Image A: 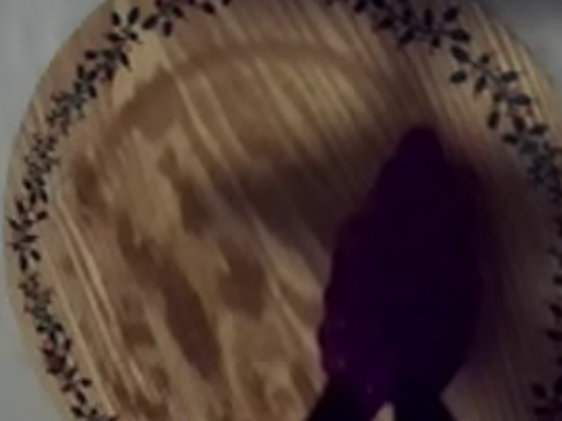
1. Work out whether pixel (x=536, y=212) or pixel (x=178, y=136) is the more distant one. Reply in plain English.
Of the two, pixel (x=536, y=212) and pixel (x=178, y=136), the farther is pixel (x=178, y=136).
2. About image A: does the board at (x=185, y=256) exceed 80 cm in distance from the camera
No.
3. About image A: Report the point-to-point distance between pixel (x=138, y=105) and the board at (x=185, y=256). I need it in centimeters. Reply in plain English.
Taking depth into account, pixel (x=138, y=105) and the board at (x=185, y=256) are 7.6 cm apart.
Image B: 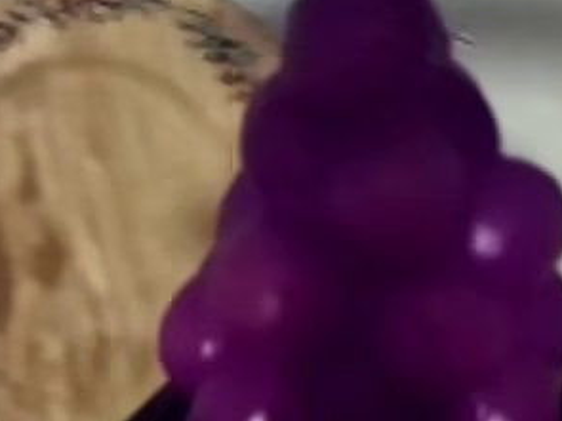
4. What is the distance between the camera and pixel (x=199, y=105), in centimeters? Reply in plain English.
From the lens, pixel (x=199, y=105) is about 35.6 cm away.
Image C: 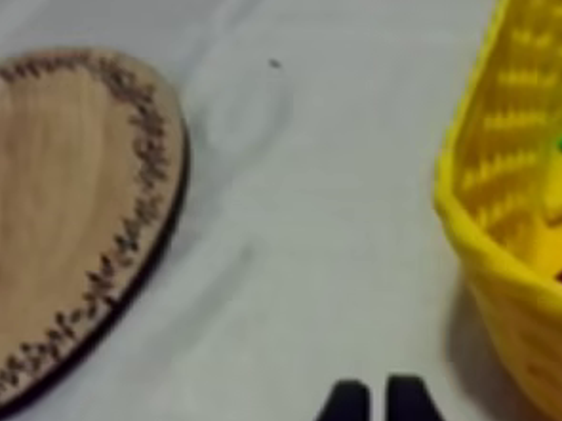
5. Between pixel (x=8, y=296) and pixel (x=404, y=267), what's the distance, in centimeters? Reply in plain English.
The segment joining pixel (x=8, y=296) and pixel (x=404, y=267) has a length of 20.5 cm.
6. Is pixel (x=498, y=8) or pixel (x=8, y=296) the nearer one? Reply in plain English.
Looking at pixel (x=498, y=8) and pixel (x=8, y=296), the camera sits closer to pixel (x=498, y=8).
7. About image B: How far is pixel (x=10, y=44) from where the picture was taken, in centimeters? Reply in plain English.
Pixel (x=10, y=44) has a depth from the camera of 38.2 cm.
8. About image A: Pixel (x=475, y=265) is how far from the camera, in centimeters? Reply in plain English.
Judging by eye, pixel (x=475, y=265) is 29.8 cm from the camera.
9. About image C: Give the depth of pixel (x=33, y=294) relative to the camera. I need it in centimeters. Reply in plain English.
Seen from the camera, pixel (x=33, y=294) lies at a depth of 36.6 cm.
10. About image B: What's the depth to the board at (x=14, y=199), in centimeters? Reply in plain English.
The distance from the camera to the board at (x=14, y=199) is 39.0 cm.
